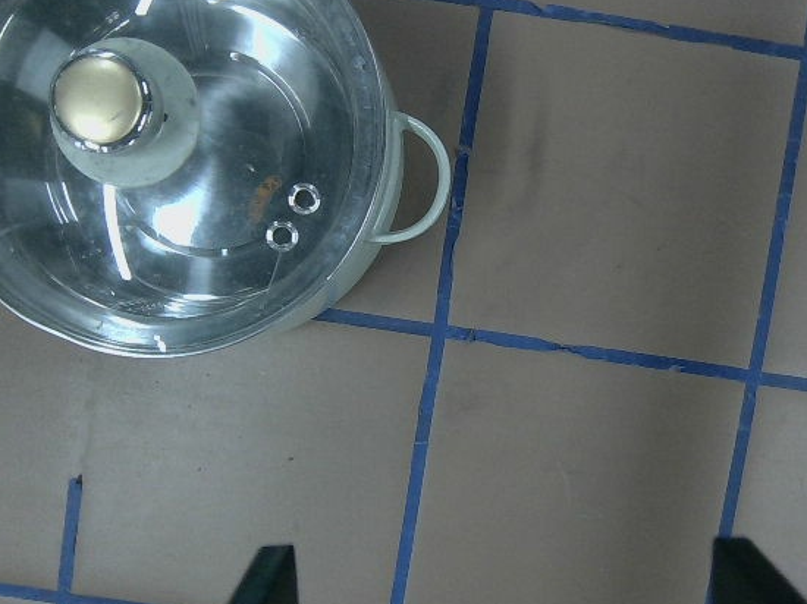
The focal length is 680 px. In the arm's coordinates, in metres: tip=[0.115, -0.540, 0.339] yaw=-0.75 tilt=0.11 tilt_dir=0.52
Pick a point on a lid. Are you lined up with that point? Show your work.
Lid: at (184, 110)
Going straight down, the gripper lands at: (452, 387)
Error right in the image ≈ -0.125 m
Error up in the image ≈ 0.150 m
Image right, in the arm's axes = (cos(yaw), sin(yaw)) = (cos(-0.75), sin(-0.75)) = (0.732, -0.682)
Image up, in the arm's axes = (-sin(yaw), cos(yaw)) = (0.682, 0.732)
Move = error right × image right + error up × image up = -0.125 × (0.732, -0.682) + 0.150 × (0.682, 0.732) = (0.011, 0.195) m
Target = tip + move = (0.115, -0.540) + (0.011, 0.195) = (0.126, -0.345) m
Length of the move = √(0.011² + 0.195²) = 0.195 m
Lined up (within 0.02 m)? 0.195 ≥ 0.02, so no
